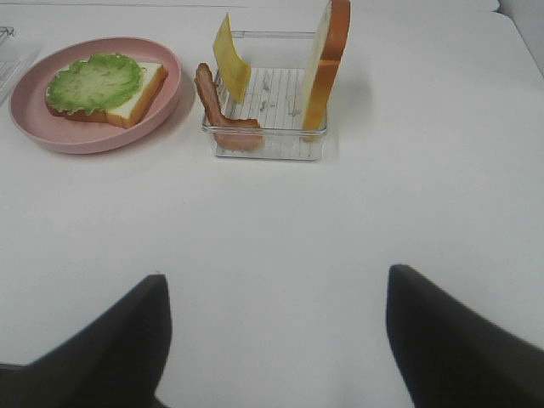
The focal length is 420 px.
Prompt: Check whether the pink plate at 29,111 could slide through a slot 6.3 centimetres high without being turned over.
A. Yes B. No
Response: A.

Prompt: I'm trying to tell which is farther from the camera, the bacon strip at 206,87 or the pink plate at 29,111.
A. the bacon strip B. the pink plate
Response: B.

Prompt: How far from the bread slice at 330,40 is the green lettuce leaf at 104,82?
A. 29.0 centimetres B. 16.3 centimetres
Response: A.

